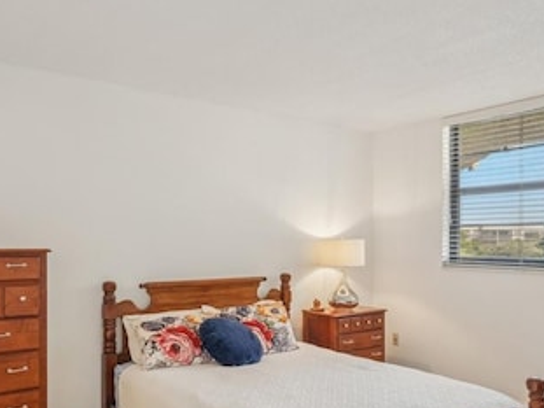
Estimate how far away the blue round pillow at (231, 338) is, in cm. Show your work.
Opposite edges: (200, 340), (261, 340)
Actual span: about 37.6 cm
Span in pixels = 261 - 200 = 61 px
Focal length: about 500 px
Depth = focal length * actual span / span in pixels = 500 * 37.6 / 61 = 308.2 cm
